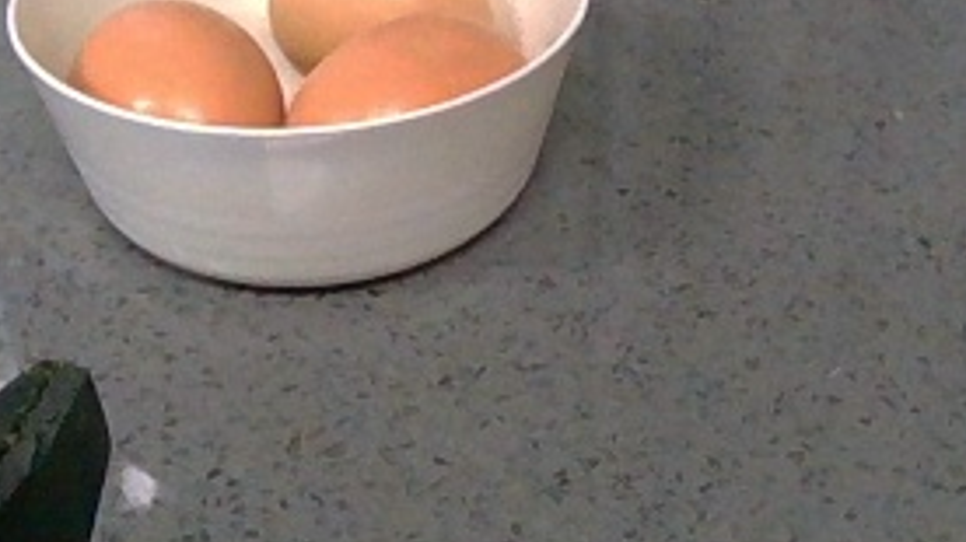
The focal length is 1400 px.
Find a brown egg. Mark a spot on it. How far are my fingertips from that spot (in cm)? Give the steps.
Where the fingertips would meet: pixel (640, 405), depth ≈ 10.0 cm
Brown egg: pixel (173, 61), depth ≈ 27.2 cm
Forward = object depth - fingertip depth = 27.2 - 10.0 = 17.2 cm
Right of the fingertips ≈ -7.8 cm
Down from the fingertips ≈ -2.9 cm
Distance = √(forward² + right² + down²) = √(17.2² + (-7.8)² + (-2.9)²) = 19.1 cm
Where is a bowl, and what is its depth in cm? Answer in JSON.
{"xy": [344, 201], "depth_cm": 25.6}
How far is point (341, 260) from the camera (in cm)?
26.8
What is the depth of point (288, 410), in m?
0.25
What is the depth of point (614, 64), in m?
0.36
